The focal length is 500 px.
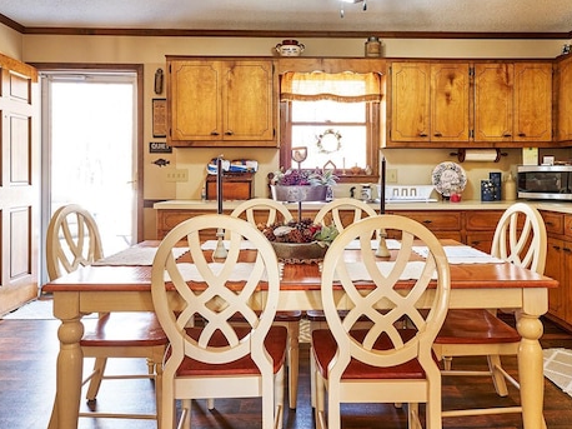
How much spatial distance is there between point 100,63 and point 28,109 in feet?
2.55

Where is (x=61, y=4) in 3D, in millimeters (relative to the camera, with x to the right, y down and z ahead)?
(-1774, -1663, 3975)

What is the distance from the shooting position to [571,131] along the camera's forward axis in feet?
13.5

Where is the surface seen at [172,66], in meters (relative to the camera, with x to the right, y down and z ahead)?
(-0.97, -1.27, 4.29)

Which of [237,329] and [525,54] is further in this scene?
[525,54]

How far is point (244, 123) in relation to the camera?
4.31 meters

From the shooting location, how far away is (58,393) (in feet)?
5.92

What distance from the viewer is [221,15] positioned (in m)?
4.19

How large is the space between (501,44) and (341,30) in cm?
151

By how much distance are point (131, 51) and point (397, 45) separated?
97.0 inches

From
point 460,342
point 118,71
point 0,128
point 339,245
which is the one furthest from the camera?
point 118,71

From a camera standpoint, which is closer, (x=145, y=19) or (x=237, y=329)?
(x=237, y=329)

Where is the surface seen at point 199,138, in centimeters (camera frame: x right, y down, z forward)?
(-75, -66, 433)

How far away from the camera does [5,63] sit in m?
3.96

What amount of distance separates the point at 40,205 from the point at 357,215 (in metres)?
3.44

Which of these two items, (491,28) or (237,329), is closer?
(237,329)

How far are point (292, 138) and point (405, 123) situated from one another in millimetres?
1042

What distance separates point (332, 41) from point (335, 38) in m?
0.04

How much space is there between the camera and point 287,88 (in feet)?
14.7

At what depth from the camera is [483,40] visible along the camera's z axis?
459cm

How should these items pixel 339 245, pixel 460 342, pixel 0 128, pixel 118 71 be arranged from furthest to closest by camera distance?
1. pixel 118 71
2. pixel 0 128
3. pixel 460 342
4. pixel 339 245

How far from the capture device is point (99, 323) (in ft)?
7.32

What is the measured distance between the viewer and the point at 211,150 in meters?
4.63
